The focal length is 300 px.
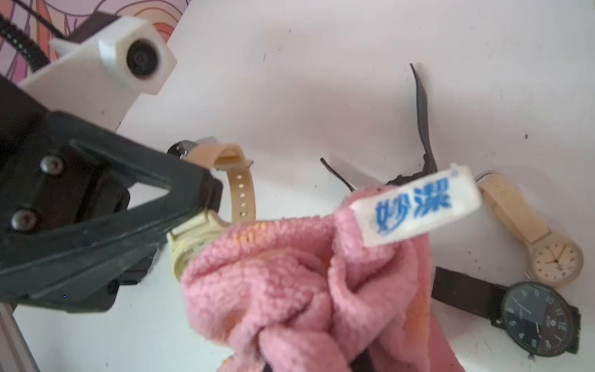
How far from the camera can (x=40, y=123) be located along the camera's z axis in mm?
133

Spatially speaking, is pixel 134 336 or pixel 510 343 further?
pixel 134 336

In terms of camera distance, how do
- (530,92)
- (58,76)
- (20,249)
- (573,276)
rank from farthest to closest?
1. (530,92)
2. (573,276)
3. (58,76)
4. (20,249)

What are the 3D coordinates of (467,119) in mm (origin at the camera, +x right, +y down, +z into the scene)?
(155, -57, 254)

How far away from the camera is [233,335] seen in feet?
0.264

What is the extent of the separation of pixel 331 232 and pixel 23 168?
0.123m

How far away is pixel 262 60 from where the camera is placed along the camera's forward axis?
1.439ft

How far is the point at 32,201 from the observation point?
120 mm

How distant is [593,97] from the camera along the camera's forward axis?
8.17 inches

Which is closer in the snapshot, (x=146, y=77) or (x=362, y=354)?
(x=362, y=354)

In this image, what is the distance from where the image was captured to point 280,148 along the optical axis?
1.183ft

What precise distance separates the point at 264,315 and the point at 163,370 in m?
0.334

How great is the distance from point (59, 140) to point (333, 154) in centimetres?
23.2

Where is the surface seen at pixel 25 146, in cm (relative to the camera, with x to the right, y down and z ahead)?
(-10.8, -1.5, 12.8)

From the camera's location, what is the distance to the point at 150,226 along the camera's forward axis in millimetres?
113

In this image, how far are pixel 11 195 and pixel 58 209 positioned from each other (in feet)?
0.047

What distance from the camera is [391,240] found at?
7.5cm

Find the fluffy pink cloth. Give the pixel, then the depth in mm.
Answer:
(279,297), 75 mm
